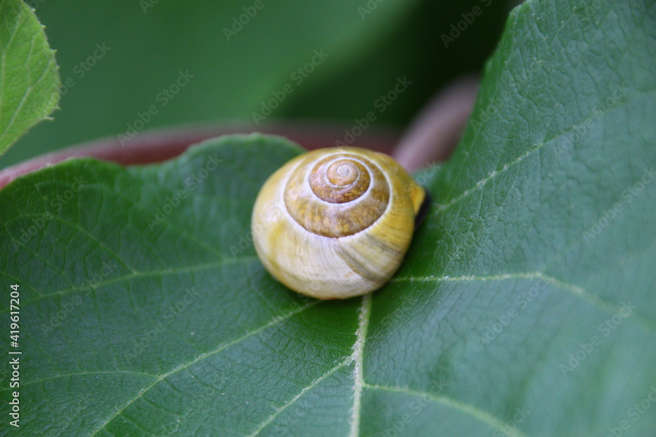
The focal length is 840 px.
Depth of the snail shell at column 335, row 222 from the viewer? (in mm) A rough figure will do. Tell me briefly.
100 millimeters from the camera.
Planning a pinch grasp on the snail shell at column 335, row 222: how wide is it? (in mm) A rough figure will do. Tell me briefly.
I'd put it at 21 millimeters.
